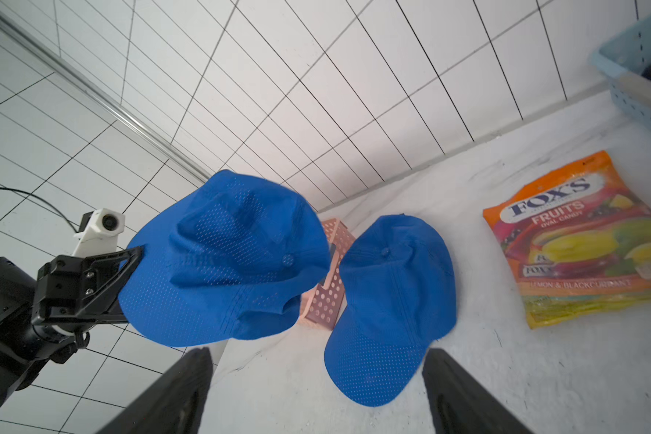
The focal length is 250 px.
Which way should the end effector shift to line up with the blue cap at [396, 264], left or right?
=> right
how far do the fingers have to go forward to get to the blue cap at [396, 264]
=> about 21.5 cm
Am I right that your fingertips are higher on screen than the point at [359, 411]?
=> yes
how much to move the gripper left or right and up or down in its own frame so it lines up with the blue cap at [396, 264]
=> 10.7 cm right, 11.2 cm down
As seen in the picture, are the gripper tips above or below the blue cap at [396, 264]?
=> below
